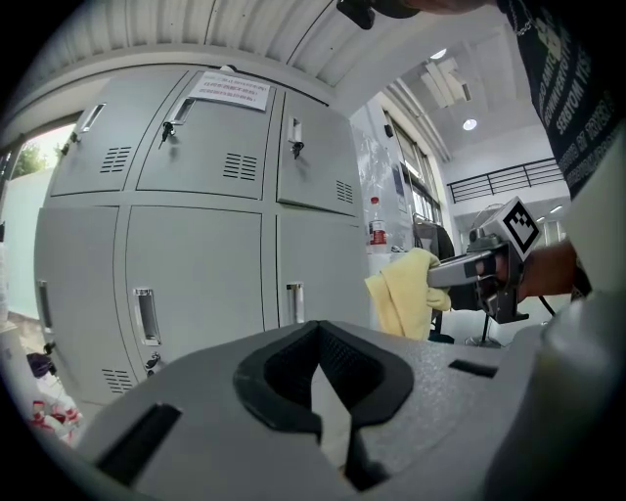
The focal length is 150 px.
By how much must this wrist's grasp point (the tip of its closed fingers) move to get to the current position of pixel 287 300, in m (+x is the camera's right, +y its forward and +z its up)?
(-0.067, 0.200, -0.059)

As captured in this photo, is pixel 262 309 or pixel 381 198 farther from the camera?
pixel 381 198

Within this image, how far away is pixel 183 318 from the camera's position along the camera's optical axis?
19.9 centimetres

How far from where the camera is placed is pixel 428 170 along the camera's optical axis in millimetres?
4190

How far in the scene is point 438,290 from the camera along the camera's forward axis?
0.518ft

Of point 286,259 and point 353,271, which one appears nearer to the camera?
point 286,259

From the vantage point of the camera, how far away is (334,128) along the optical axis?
0.437 metres

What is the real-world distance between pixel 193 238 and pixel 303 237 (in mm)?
229

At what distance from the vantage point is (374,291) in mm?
176

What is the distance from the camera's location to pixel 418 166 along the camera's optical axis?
11.137ft

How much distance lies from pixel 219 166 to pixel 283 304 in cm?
32.3

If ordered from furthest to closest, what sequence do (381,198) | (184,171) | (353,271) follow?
(381,198), (353,271), (184,171)

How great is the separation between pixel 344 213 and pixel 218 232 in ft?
1.076

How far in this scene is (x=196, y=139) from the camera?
22.3 centimetres

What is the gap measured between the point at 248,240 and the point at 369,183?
0.605m

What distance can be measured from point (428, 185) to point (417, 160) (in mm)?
859

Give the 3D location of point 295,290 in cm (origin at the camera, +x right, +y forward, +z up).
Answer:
(-4.1, 32.3, -9.1)

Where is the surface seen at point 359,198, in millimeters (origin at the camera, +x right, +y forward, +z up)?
(151, 468, 173)

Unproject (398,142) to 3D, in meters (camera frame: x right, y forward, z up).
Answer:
(1.892, 2.622, 2.412)

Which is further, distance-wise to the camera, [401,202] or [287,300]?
[401,202]

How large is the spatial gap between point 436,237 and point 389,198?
1.362m

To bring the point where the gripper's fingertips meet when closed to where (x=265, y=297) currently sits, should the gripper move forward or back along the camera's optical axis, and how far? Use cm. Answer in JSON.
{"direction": "forward", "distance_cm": 17.6}

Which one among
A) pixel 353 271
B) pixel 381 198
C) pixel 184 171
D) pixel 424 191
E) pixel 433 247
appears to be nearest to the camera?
pixel 184 171

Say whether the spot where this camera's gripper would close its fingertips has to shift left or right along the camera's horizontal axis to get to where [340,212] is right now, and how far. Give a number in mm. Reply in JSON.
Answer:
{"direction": "right", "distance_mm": 68}

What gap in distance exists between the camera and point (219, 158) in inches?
9.96

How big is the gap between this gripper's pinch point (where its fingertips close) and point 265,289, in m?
0.210

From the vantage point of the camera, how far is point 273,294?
296 millimetres
